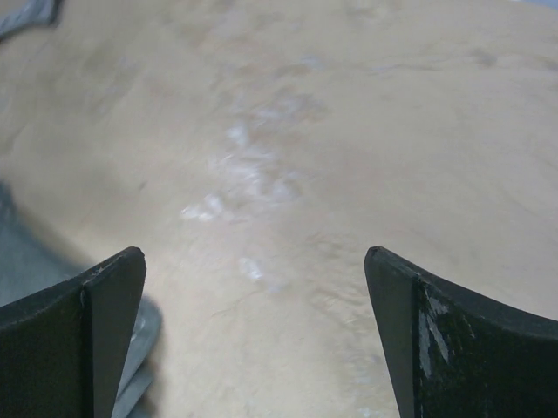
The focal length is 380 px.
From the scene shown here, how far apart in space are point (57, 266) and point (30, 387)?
11.58 inches

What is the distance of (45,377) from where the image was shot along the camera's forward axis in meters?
0.08

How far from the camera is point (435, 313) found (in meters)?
0.09

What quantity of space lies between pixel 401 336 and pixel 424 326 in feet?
0.06

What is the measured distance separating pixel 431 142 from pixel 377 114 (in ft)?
0.17

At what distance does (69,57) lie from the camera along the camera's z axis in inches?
16.67

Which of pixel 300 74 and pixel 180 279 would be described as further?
pixel 300 74

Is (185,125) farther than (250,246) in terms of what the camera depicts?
Yes

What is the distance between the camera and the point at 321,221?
33.6 centimetres

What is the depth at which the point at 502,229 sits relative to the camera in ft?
1.03

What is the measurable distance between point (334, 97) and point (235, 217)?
0.483ft

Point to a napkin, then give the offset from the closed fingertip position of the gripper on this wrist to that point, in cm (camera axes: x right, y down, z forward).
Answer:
(4, 265), offset (-24.4, 3.4, 18.4)

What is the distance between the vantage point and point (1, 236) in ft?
1.12

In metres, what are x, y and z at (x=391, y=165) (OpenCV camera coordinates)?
(0.099, -0.038, 0.341)

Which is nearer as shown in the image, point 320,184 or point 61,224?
point 320,184

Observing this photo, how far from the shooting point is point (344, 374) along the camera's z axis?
30.2cm

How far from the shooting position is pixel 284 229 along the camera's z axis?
339mm

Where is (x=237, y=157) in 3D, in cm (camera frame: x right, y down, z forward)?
(-4.0, -5.0, 36.3)
